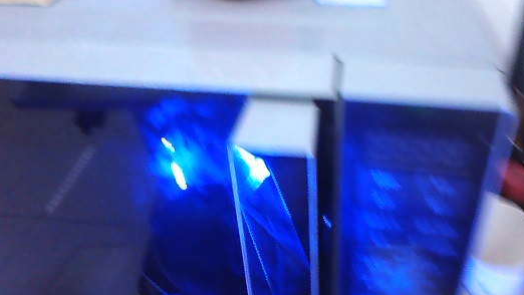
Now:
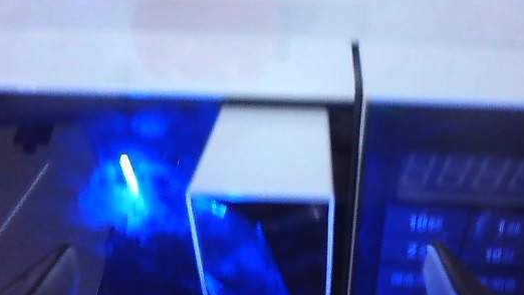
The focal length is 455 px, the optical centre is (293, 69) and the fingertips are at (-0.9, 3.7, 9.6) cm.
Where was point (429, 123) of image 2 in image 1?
[385, 115]
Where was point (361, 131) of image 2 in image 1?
[341, 118]
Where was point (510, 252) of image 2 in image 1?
[445, 205]
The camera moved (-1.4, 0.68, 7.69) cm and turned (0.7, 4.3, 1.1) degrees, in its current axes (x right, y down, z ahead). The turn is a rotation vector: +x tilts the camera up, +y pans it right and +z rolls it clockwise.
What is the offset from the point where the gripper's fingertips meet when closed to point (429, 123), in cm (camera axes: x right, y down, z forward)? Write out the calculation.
Same point in image 1: (385, 115)
Lens distortion: small
With the camera's turn undone = (385, 115) rotated by (-0.7, -4.3, -1.1) degrees = (351, 119)
Parallax in x = 351 - 429 = -78 px
Pixels from centre = 351 - 293 = 58 px
Depth = (focal length * move right - pixels from centre * move ahead) / parallax = (455 * (-1.4) - 58 * 7.69) / (-78) = (-637 - 446.02) / (-78) = -1083.02 / (-78) = 13.9 cm
Right of the camera = (x - centre x) * depth / focal length = (429 - 293) * 13.9 / 455 = 4.2 cm
Down from the camera = (y - centre y) * depth / focal length = (123 - 69) * 13.9 / 455 = 1.6 cm
From the fingertips = (right, down, depth) - fingertips = (4.2, 1.6, 13.9) - (-0.9, 3.7, 9.6) = (5.1, -2.1, 4.3) cm
If I closed now, would that point be between the fingertips? no
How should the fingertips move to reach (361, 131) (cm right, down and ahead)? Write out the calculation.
Same point in image 1: (341, 118)
Lens distortion: small
With the camera's turn undone = (341, 118) rotated by (-0.7, -4.3, -1.1) degrees = (308, 123)
Parallax in x = 308 - 361 = -53 px
Pixels from centre = 308 - 293 = 15 px
Depth = (focal length * move right - pixels from centre * move ahead) / parallax = (455 * (-1.4) - 15 * 7.69) / (-53) = (-637 - 115.35) / (-53) = -752.35 / (-53) = 14.2 cm
Right of the camera = (x - centre x) * depth / focal length = (361 - 293) * 14.2 / 455 = 2.1 cm
Down from the camera = (y - centre y) * depth / focal length = (131 - 69) * 14.2 / 455 = 1.9 cm
From the fingertips = (right, down, depth) - fingertips = (2.1, 1.9, 14.2) - (-0.9, 3.7, 9.6) = (3.0, -1.8, 4.6) cm
If I closed now, would that point be between the fingertips? no
